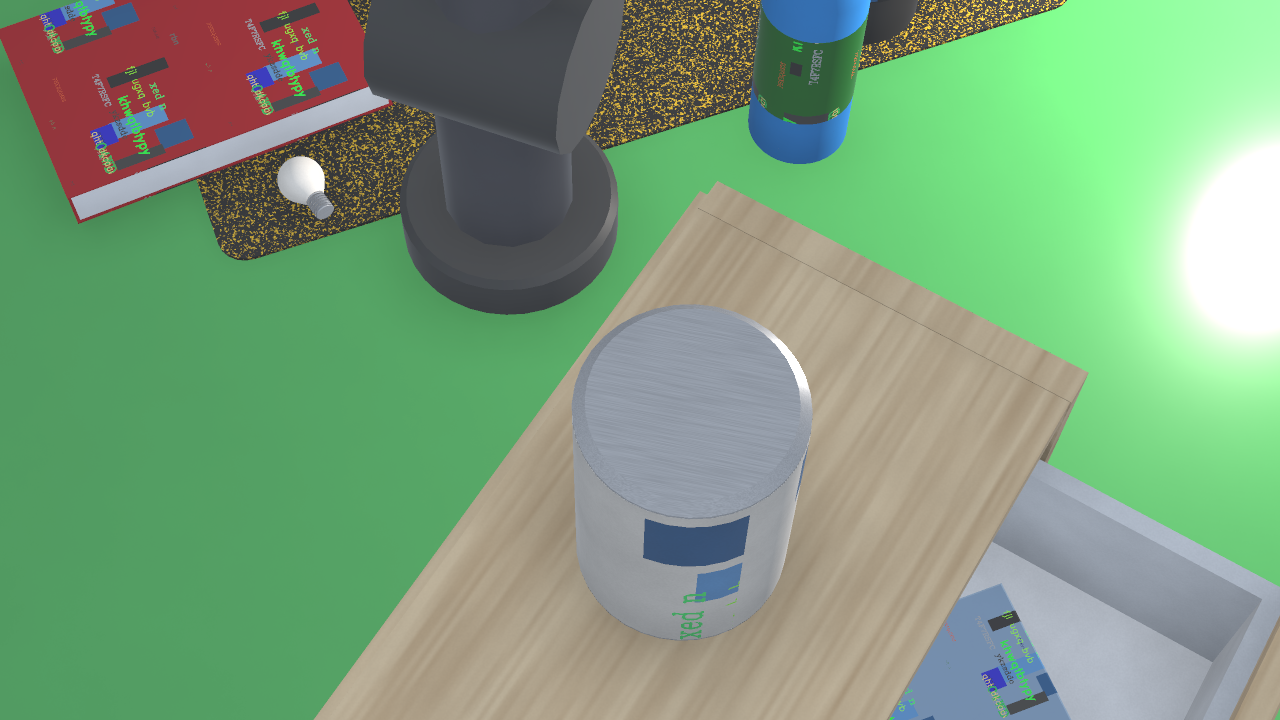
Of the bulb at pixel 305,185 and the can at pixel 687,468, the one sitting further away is the bulb.
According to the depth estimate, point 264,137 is 1.140 m from the camera.
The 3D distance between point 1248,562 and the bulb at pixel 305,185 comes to 0.566 m.
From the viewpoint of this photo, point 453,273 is 1.073 m away.
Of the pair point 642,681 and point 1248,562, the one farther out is point 1248,562.
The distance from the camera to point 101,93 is 1.137 m.
